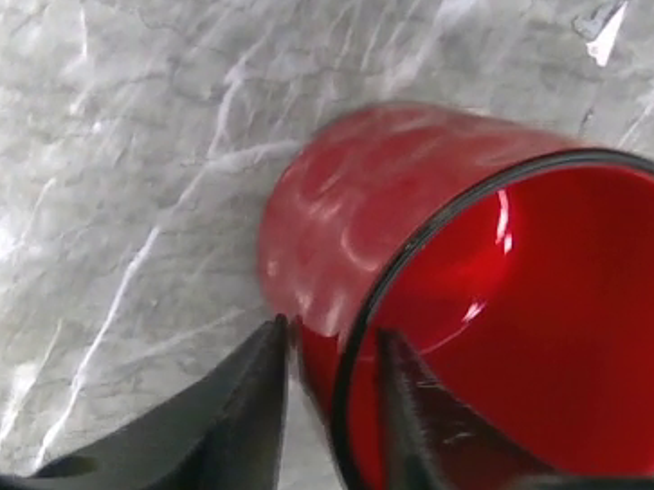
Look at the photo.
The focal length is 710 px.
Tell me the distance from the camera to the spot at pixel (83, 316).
18.9 centimeters.
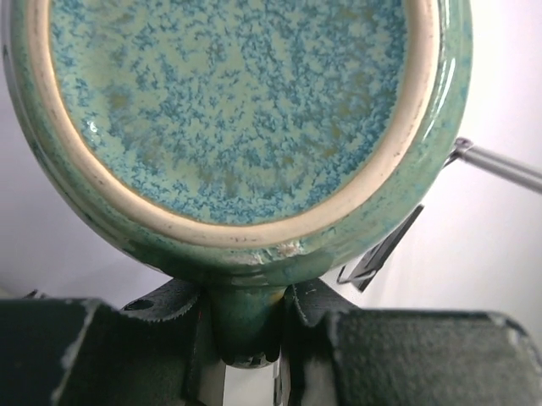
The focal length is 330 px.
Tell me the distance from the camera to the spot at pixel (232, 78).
7.1 centimeters.
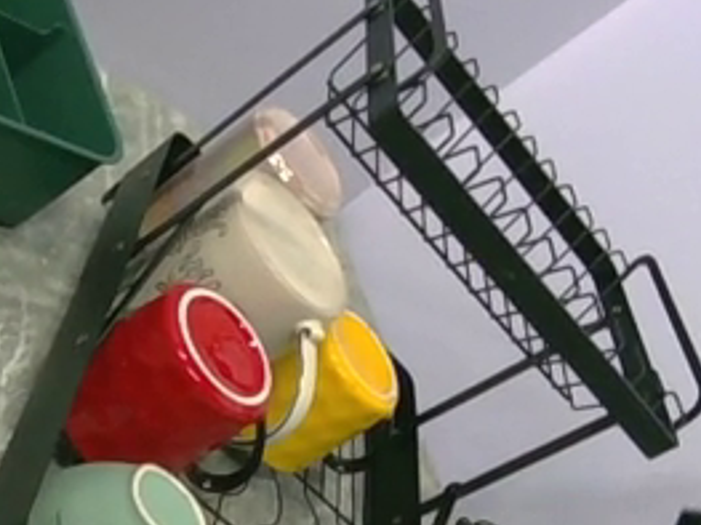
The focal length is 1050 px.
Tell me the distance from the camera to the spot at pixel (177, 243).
60.5 centimeters.
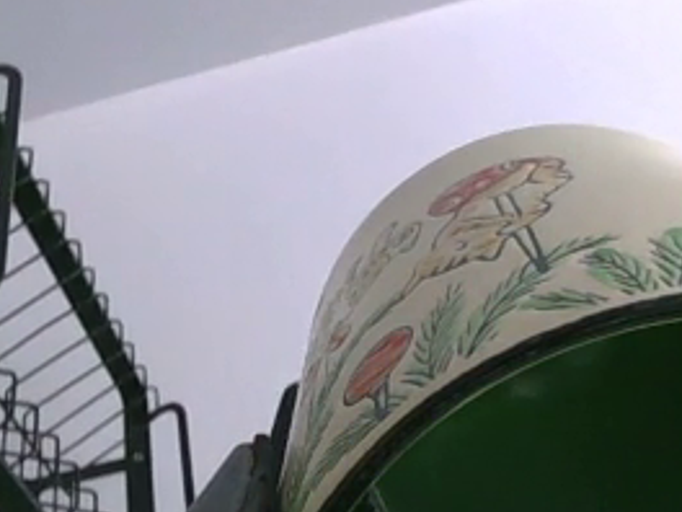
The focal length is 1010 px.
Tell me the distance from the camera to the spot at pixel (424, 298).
11.9 centimeters.
